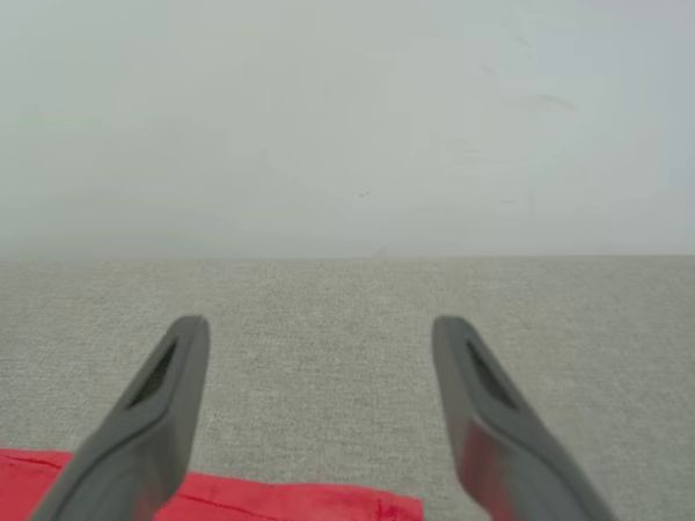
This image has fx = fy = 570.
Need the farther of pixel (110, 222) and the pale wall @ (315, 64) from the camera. Pixel (110, 222)
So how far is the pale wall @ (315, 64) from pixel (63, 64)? 24.0 cm
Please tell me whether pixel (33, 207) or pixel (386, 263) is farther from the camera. Pixel (33, 207)
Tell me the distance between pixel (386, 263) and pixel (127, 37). 32.1 cm
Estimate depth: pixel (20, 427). 26.9 cm
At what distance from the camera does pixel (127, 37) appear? 51.6 cm
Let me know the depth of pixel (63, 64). 53.0 cm
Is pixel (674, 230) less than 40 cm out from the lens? No
